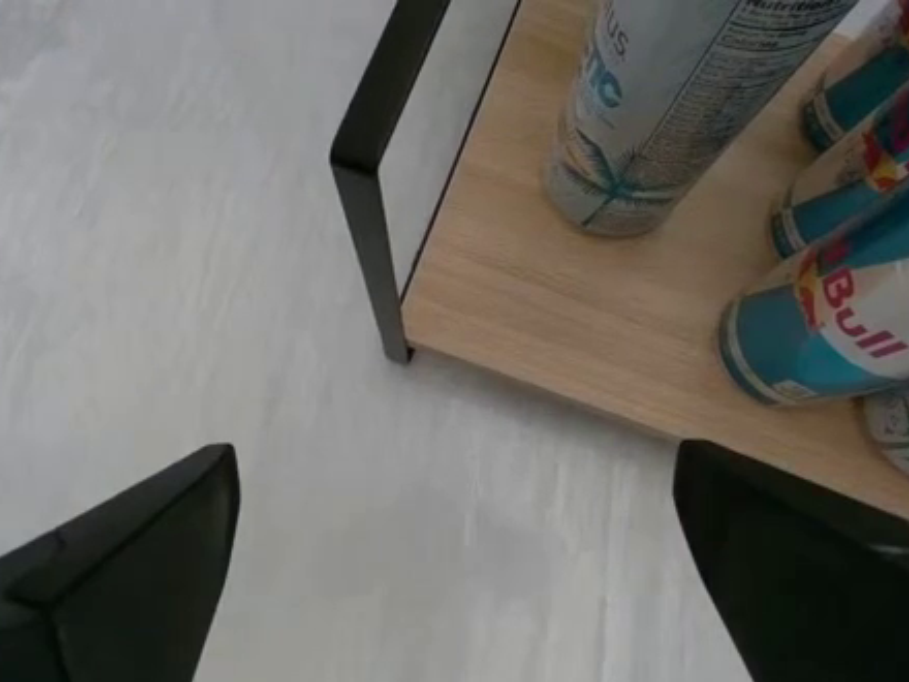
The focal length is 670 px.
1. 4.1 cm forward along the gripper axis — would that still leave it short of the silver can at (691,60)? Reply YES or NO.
YES.
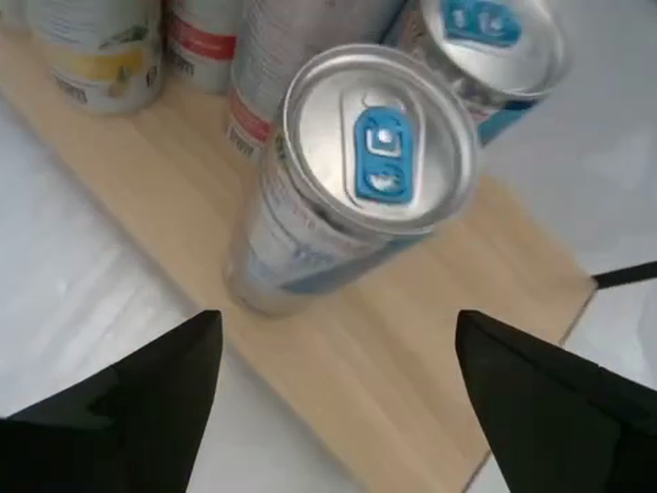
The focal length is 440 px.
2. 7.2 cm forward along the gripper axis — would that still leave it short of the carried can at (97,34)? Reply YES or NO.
YES.
